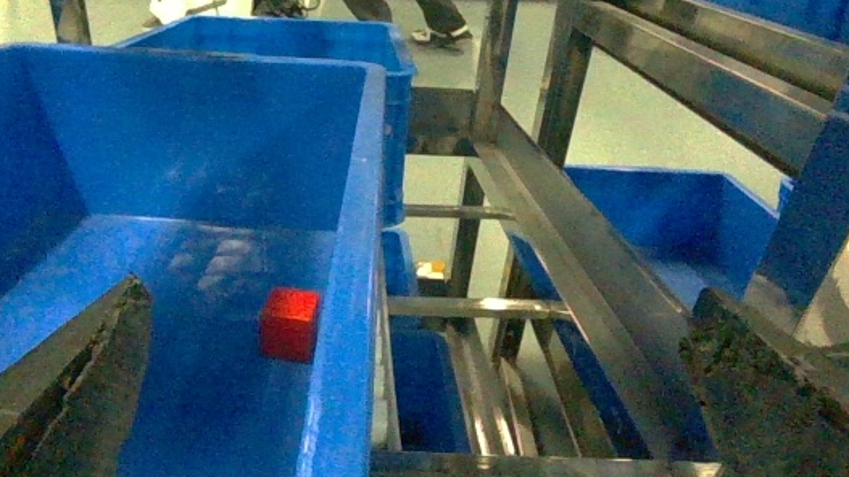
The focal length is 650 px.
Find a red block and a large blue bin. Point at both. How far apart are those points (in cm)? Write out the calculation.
Red block: at (290, 311), depth ≈ 44.9 cm
Large blue bin: at (319, 39), depth ≈ 101.9 cm
Difference in the image plane ≈ 29.3 cm
Depth difference = 101.9 - 44.9 = 57.0 cm
Straight-line distance = √(difference in the image plane² + depth difference²) = √(29.3² + 57.0²) = 64.1 cm
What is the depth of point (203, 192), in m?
0.630
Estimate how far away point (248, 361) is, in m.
0.453
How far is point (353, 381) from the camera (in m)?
0.196
